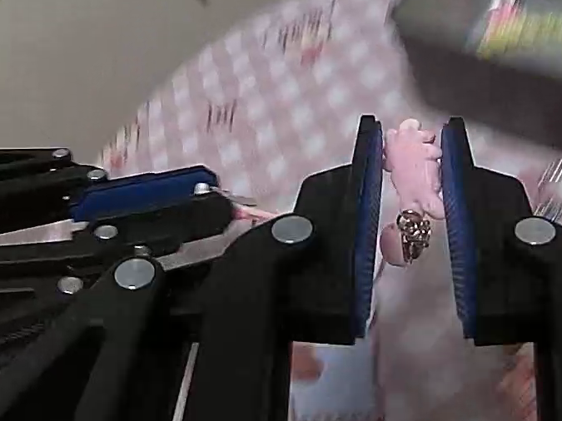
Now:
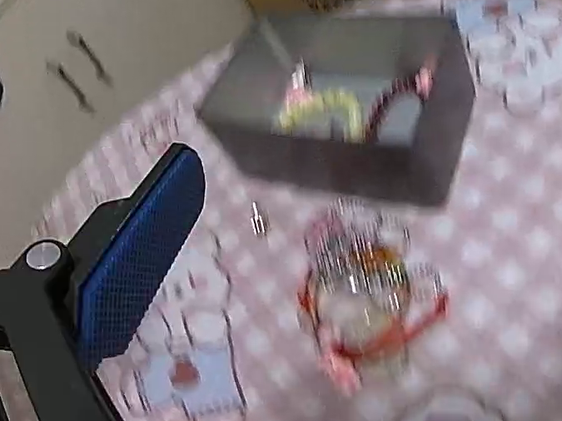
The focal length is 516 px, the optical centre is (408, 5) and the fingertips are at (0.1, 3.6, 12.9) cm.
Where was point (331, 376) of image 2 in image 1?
[514, 397]
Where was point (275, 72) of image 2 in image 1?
out of view
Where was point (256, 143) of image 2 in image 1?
[445, 67]
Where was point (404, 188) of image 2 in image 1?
out of view
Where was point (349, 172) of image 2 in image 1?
out of view
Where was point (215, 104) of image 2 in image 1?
[409, 9]
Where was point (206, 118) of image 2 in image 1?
[397, 25]
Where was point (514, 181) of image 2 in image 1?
out of view
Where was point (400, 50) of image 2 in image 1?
out of view
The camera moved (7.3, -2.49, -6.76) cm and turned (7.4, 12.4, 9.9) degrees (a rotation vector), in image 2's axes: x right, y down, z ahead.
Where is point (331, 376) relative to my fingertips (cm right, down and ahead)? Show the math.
In image 1: (514, 397)
Lens distortion: too large to triangulate
Depth by eye: about 20.4 cm
Right of the camera: about -3.8 cm
Down from the camera: about 18.4 cm
Offset = (right, down, depth) - fingertips = (-3.8, 18.4, 20.4) - (0.1, 3.6, 12.9) = (-3.9, 14.8, 7.5) cm
Would closing now pinch that exact spot? no
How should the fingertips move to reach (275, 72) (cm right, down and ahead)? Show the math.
In image 1: out of view, so can't triangulate
Depth by eye: about 35.5 cm
Right of the camera: about -9.4 cm
Down from the camera: about 4.8 cm
Offset = (right, down, depth) - fingertips = (-9.4, 4.8, 35.5) - (0.1, 3.6, 12.9) = (-9.5, 1.2, 22.6) cm
Would closing now pinch that exact spot? no
